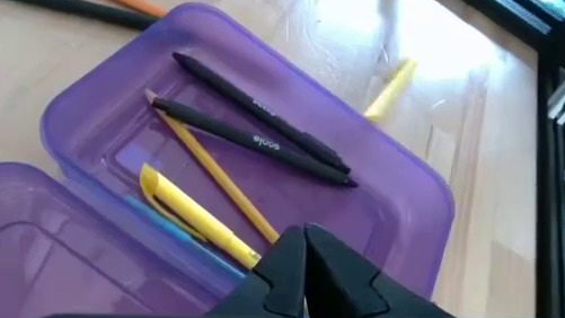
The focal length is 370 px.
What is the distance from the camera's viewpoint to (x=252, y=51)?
10.60 inches

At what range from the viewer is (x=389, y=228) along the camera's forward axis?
0.871 ft

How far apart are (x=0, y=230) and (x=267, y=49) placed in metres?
0.200

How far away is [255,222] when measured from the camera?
222 millimetres

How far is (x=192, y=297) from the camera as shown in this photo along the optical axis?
188 mm

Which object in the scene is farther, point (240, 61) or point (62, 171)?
point (240, 61)

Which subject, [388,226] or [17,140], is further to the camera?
[388,226]

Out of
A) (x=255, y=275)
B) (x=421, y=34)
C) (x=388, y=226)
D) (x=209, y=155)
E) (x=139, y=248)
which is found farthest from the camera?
(x=421, y=34)

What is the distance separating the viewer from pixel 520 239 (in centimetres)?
31.7

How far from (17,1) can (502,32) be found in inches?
20.09

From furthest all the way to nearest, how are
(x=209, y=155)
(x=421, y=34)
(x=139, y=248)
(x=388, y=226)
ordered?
(x=421, y=34)
(x=388, y=226)
(x=209, y=155)
(x=139, y=248)

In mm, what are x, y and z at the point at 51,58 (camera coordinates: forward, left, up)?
(219, 144, 63)

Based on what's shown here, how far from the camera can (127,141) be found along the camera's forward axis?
0.214 metres

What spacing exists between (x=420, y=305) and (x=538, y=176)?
15.09 inches

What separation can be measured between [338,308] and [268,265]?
0.66 inches

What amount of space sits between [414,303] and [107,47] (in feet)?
0.806

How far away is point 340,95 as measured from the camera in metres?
0.307

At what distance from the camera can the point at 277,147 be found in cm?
24.8

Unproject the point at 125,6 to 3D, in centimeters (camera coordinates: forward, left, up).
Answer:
(26.0, 11.4, 11.1)

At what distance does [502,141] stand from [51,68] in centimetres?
38.9

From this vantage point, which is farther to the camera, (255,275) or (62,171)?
(62,171)

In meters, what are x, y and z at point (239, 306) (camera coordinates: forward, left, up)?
(0.059, 0.007, -0.024)

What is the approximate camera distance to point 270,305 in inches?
2.33
